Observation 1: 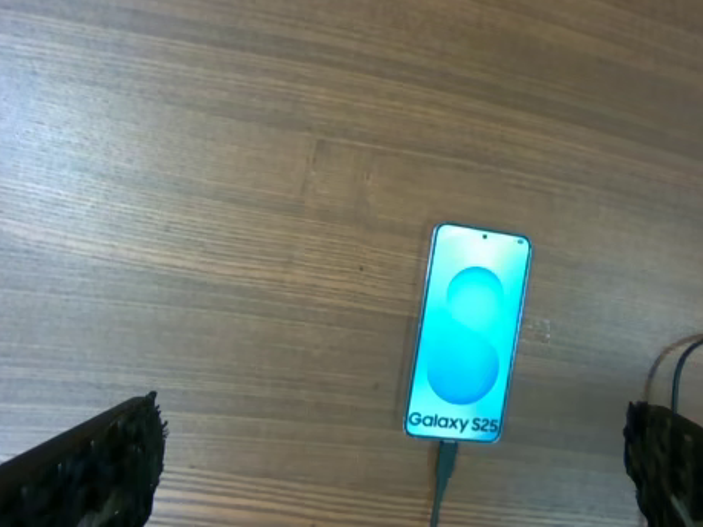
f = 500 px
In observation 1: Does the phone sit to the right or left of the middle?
Right
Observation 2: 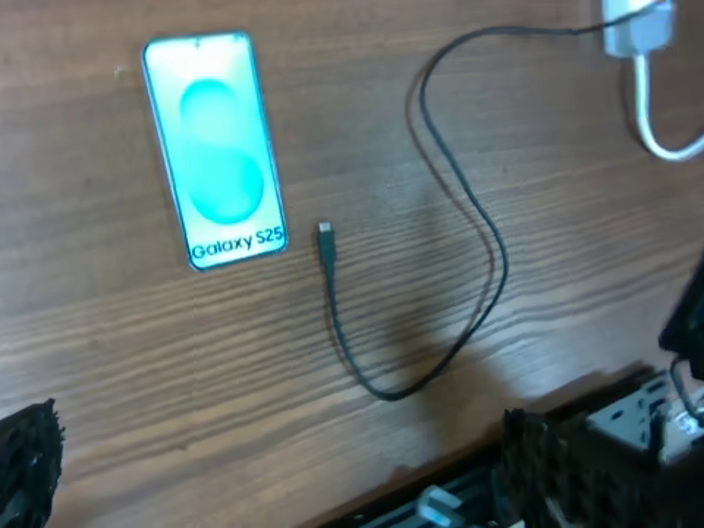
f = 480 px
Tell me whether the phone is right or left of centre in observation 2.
Left
